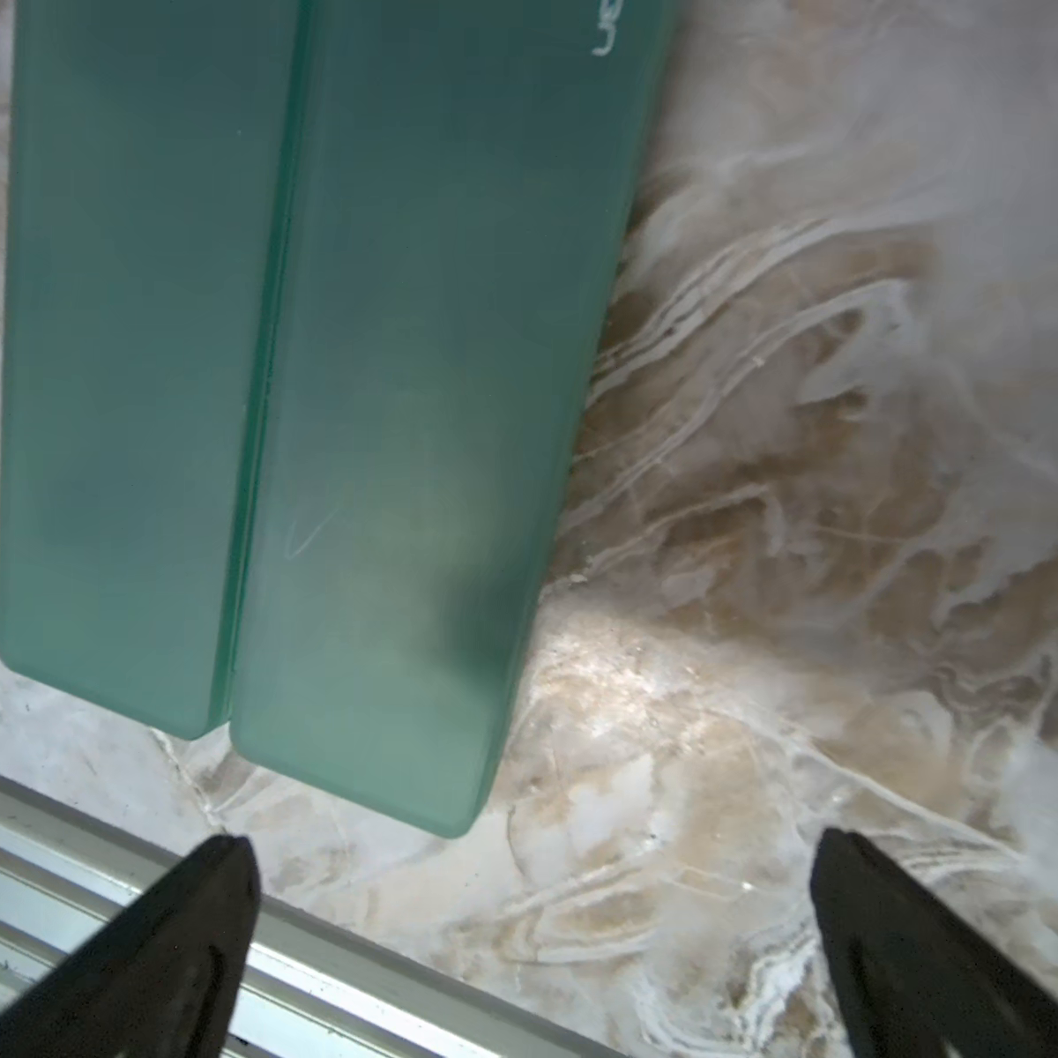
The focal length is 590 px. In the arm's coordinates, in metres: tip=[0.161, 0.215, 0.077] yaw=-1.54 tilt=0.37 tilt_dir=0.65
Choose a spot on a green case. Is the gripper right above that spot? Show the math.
Green case: at (301, 354)
Going straight down, the gripper lands at: (597, 686)
Error right in the image ≈ -0.064 m
Error up in the image ≈ 0.078 m
Image right, in the arm's axes = (cos(yaw), sin(yaw)) = (cos(-1.54), sin(-1.54)) = (0.031, -1.000)
Image up, in the arm's axes = (-sin(yaw), cos(yaw)) = (1.000, 0.031)
Move = error right · image right + error up · image up = -0.064 · (0.031, -1.000) + 0.078 · (1.000, 0.031) = (0.076, 0.066) m
Target = tip + move = (0.161, 0.215) + (0.076, 0.066) = (0.237, 0.281) m
Length of the move = √(0.076² + 0.066²) = 0.101 m
Lined up (within 0.02 m)? 0.101 ≥ 0.02, so no
